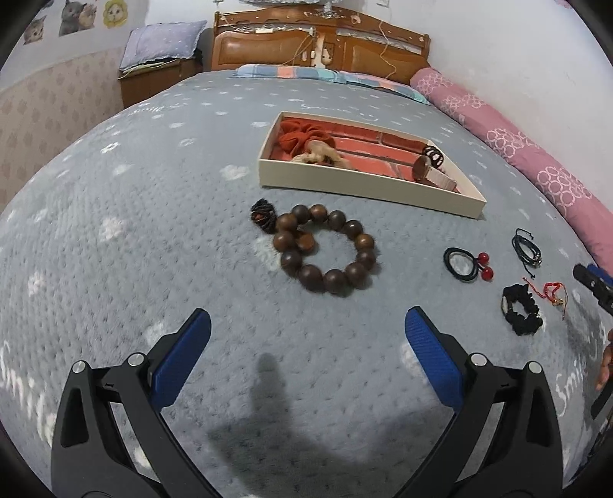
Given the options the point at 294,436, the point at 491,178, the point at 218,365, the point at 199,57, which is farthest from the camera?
the point at 199,57

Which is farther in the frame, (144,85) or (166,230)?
(144,85)

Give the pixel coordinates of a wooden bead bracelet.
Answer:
(326, 249)

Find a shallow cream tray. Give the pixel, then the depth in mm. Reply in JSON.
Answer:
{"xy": [368, 188], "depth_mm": 276}

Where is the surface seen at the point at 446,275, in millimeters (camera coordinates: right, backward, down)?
(144, -213, 32)

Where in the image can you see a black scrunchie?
(521, 310)

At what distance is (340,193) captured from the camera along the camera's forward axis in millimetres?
284

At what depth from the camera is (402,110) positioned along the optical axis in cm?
85.8

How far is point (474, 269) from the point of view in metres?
0.22

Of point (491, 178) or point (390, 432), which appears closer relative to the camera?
point (390, 432)

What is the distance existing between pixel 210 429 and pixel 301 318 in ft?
0.34

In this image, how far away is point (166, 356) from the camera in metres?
0.07

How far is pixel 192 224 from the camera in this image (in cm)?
22.2

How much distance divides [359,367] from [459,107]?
4.804ft

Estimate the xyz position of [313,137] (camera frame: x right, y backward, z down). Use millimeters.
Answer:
(10, -325, -157)

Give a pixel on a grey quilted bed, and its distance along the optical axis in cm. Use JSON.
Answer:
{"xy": [115, 245], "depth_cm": 18.3}

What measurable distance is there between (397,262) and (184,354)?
0.20 metres

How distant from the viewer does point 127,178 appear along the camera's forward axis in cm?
26.7

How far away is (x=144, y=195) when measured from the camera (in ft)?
0.80

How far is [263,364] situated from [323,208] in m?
0.15

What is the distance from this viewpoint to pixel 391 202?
0.29 meters

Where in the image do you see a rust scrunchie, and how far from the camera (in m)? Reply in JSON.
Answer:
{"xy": [303, 136], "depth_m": 0.323}
